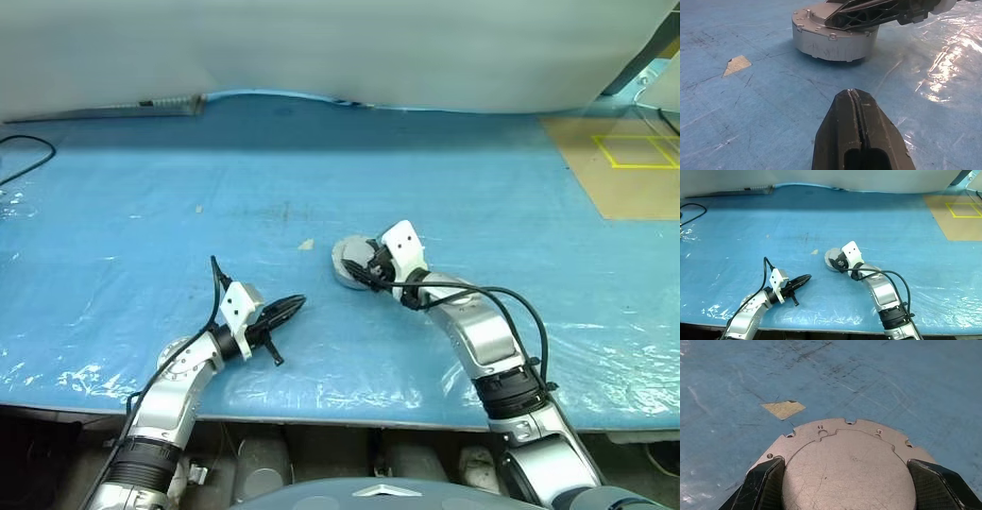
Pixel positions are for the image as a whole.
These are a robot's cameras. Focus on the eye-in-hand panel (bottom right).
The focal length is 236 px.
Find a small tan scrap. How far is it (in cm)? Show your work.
Pixel: (783, 408)
Opposite edges: (770, 412), (805, 408)
Size in pixels = sqrt((805 - 770)^2 + (412 - 408)^2) = 35 px
Real size: about 2.8 cm
Depth = focal length * real size / size in pixels = 236 * 2.8 / 35 = 18.9 cm
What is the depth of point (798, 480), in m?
0.10
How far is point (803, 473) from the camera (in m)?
0.10
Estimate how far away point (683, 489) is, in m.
0.14
